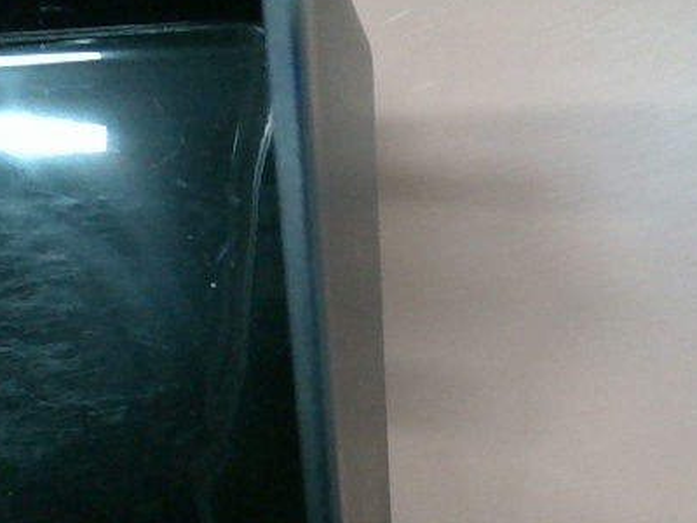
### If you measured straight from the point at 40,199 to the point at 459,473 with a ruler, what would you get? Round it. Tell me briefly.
Roughly 20 cm.

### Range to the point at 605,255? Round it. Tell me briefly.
It's 27 cm away.

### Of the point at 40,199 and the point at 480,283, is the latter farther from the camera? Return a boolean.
True

